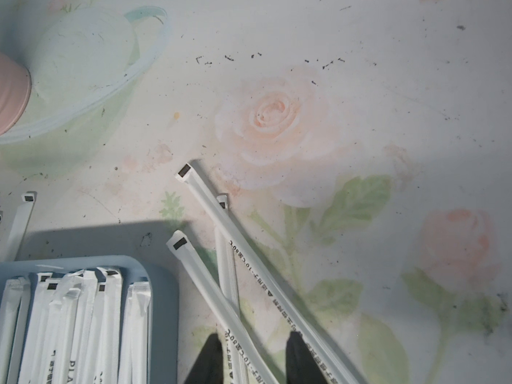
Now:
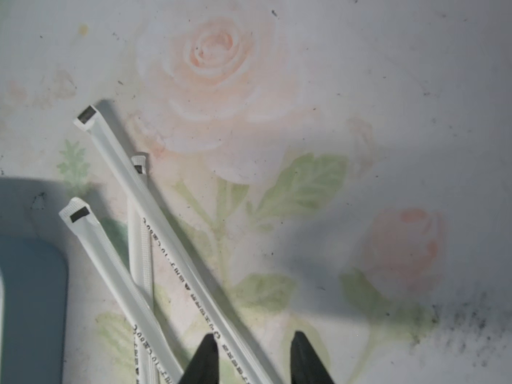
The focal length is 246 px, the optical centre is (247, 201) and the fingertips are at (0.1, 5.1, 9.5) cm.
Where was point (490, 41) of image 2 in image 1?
[493, 73]
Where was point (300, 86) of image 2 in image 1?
[341, 128]
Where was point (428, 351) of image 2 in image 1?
[504, 340]
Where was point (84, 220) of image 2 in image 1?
[183, 248]
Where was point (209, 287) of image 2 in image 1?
[287, 294]
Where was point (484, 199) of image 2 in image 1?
out of view
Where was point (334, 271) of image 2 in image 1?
[396, 271]
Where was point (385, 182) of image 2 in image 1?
[426, 191]
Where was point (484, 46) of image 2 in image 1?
[489, 77]
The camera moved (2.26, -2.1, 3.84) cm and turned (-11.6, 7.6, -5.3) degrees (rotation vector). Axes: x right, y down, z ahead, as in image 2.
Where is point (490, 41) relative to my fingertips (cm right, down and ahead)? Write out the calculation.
In image 1: (493, 73)
Lens distortion: small, but non-square pixels can throw off triangulation
Estimated depth ≈ 13.5 cm
Right of the camera ≈ 13.4 cm
Down from the camera ≈ -8.2 cm
Offset = (right, down, depth) − fingertips = (13.4, -8.2, 13.5) − (0.1, 5.1, 9.5) = (13.3, -13.3, 4.0) cm
Would closing now pinch that exact spot? no
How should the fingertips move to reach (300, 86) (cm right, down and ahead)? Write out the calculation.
In image 1: (341, 128)
Lens distortion: small
With the camera's turn undone = (341, 128) rotated by (11.6, -7.6, 5.3) degrees = (320, 82)
Disparity in x = 320 − 300 = 20 px
Pixels from centre = 320 − 247 = 73 px
Depth = (focal length × move right − pixels from centre × move ahead) ÷ disparity = (246 × 2.26 − 73 × 3.84) ÷ 20 = (555.96 − 280.32) ÷ 20 = 275.64 ÷ 20 = 13.8 cm
Right of the camera ≈ 3.0 cm
Down from the camera ≈ -6.0 cm
Offset = (right, down, depth) − fingertips = (3.0, -6.0, 13.8) − (0.1, 5.1, 9.5) = (2.9, -11.1, 4.3) cm
Would closing now pinch that exact spot? no
